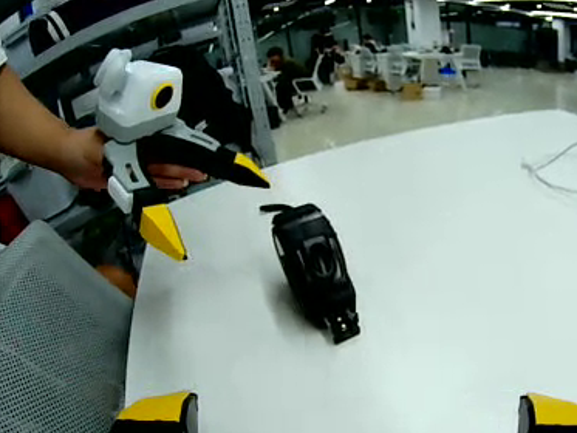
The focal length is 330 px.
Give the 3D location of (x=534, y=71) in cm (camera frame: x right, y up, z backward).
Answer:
(393.3, 256.8, -395.3)

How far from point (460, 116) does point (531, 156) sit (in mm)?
2558

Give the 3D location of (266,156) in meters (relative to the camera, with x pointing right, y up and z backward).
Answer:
(-0.078, 0.202, -1.108)

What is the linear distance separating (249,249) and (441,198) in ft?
0.819

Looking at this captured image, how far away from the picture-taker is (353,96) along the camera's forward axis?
3941 millimetres

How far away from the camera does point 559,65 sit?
3.888m

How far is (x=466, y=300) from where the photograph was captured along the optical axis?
24.3cm

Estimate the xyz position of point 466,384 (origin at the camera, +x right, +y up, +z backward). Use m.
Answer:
(0.118, -0.117, -0.180)

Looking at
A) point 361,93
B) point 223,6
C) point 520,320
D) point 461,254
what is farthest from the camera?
point 361,93

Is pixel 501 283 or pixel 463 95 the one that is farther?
pixel 463 95

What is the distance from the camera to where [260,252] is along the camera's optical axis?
0.371 metres

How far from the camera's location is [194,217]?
51.6cm

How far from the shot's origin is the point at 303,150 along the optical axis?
257.6cm

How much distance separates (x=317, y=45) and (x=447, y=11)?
2338mm

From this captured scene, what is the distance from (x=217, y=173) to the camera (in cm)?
33.5

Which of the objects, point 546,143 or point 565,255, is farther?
point 546,143

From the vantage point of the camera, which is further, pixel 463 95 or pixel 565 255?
pixel 463 95

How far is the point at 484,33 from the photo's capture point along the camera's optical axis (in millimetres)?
4332

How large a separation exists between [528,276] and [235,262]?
1.012 feet

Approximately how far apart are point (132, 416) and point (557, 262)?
1.184 feet

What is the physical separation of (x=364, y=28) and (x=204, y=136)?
5.724 m

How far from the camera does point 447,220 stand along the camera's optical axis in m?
0.346

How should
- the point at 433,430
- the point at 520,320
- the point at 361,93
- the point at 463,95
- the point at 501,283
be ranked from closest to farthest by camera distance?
the point at 433,430 < the point at 520,320 < the point at 501,283 < the point at 463,95 < the point at 361,93
